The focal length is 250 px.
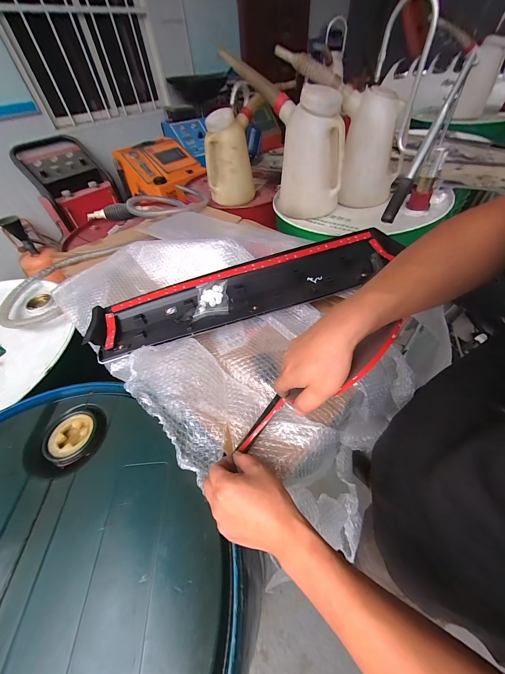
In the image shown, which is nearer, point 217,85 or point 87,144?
point 87,144

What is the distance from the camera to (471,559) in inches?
9.69

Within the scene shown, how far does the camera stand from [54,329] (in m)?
0.637

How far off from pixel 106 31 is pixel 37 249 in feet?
5.248

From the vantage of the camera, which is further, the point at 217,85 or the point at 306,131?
the point at 217,85

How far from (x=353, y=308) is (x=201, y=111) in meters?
2.514

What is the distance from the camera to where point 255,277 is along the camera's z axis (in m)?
0.597

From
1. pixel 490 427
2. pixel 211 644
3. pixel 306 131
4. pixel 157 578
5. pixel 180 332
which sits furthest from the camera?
pixel 306 131

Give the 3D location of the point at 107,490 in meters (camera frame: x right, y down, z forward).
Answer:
(-0.207, 0.219, 0.351)

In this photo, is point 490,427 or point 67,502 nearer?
point 490,427

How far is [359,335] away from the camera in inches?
9.72

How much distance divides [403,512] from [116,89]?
8.912ft

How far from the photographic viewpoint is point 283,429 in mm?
384

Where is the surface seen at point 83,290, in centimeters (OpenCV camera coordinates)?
(-42.1, -11.7, 61.3)

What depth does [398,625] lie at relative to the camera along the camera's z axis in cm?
19.3

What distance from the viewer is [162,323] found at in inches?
21.62

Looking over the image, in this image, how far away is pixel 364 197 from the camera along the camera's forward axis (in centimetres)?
80.5

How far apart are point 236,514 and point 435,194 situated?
1.001 m

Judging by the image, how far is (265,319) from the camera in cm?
56.7

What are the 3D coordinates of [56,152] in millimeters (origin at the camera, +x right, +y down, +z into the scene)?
(-1254, -1179, 1573)

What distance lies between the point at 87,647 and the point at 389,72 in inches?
123.13

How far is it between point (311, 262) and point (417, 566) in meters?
0.565

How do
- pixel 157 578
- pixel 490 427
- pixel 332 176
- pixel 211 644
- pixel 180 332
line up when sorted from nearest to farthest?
1. pixel 490 427
2. pixel 211 644
3. pixel 157 578
4. pixel 180 332
5. pixel 332 176
